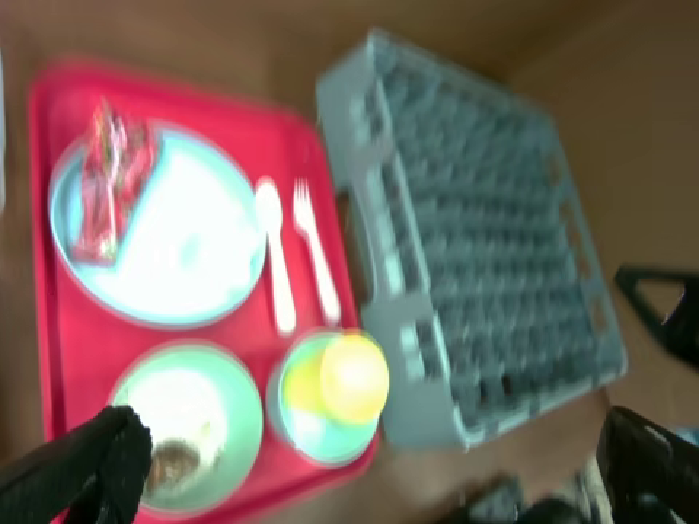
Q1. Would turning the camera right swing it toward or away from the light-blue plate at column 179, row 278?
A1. Away from.

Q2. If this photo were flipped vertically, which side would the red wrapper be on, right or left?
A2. Left.

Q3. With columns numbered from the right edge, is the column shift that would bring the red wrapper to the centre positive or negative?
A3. Negative.

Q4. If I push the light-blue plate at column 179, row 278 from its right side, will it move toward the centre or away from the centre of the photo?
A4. Away from the centre.

